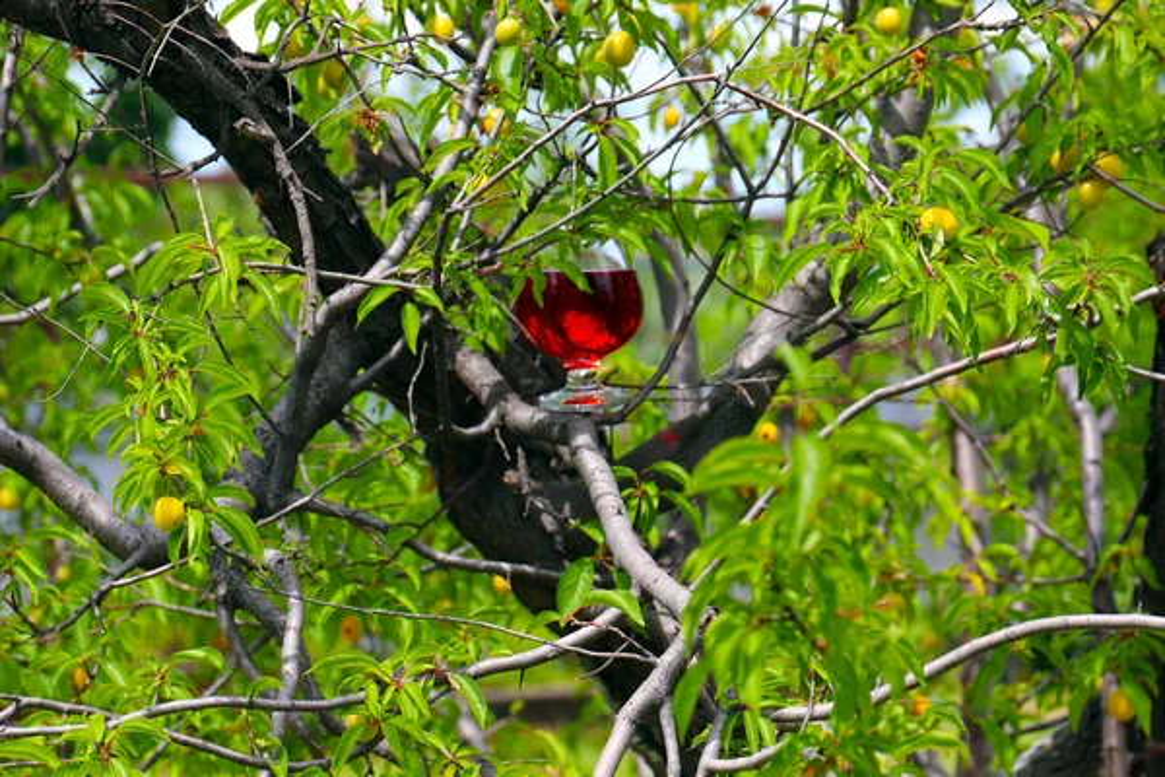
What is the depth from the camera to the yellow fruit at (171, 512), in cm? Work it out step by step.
Edge pixels: (169, 496), (169, 532)
True span parallel to the image plane ≈ 3.7 cm
Span in pixels = 532 - 496 = 36 px
Focal length ≈ 2880 px
Depth = focal length * true span / span in pixels = 2880 * 3.7 / 36 = 296.0 cm
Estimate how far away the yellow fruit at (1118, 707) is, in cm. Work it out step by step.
Edge pixels: (1110, 690), (1128, 722)
True span parallel to the image plane ≈ 5.8 cm
Span in pixels = sqrt((1128 - 1110)^2 + (722 - 690)^2) = 37 px
Depth = focal length * true span / span in pixels = 2880 * 5.8 / 37 = 451.5 cm
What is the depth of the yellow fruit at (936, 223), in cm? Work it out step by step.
Edge pixels: (919, 222), (958, 222)
True span parallel to the image plane ≈ 4.1 cm
Span in pixels = 958 - 919 = 39 px
Depth = focal length * true span / span in pixels = 2880 * 4.1 / 39 = 302.8 cm
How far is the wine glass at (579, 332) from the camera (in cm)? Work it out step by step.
Edge pixels: (590, 250), (590, 413)
True span parallel to the image plane ≈ 23.1 cm
Span in pixels = 413 - 250 = 163 px
Depth = focal length * true span / span in pixels = 2880 * 23.1 / 163 = 408.1 cm
